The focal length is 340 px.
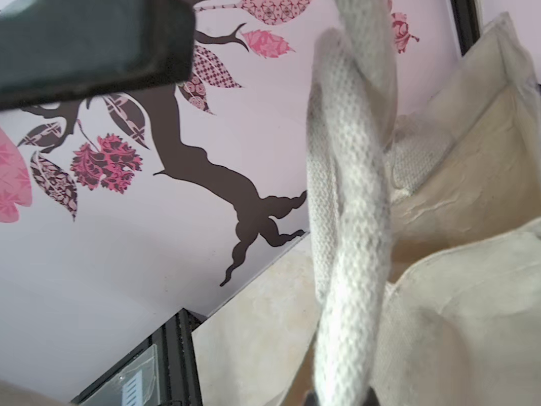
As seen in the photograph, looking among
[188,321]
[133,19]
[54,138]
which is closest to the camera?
[133,19]

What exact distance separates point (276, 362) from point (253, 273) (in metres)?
0.239

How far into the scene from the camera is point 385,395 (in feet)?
0.710

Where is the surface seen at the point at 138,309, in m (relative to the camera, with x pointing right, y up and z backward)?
(-0.224, -0.178, -0.657)

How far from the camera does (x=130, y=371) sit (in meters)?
0.640

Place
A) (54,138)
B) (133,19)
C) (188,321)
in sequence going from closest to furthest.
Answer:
(133,19), (54,138), (188,321)

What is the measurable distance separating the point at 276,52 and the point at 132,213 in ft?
1.057

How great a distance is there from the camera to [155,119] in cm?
53.8

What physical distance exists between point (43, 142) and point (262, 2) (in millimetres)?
341

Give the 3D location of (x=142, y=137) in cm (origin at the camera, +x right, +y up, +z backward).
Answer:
(-17.6, 8.8, -54.3)

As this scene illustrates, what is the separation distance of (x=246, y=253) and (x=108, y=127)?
0.294 metres

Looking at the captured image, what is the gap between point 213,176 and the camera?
1.954 ft

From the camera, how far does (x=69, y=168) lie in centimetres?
53.6

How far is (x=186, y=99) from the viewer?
1.764ft

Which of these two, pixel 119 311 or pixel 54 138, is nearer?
pixel 54 138

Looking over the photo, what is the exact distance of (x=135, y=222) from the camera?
59.2cm

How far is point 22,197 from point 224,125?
280mm

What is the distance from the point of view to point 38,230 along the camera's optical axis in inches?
22.02

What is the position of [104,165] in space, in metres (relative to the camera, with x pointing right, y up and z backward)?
(-0.227, 0.049, -0.546)

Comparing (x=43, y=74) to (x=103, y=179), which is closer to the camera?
(x=43, y=74)

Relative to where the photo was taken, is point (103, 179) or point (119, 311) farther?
point (119, 311)

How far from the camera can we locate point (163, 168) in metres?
0.569

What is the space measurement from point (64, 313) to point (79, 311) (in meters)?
0.020
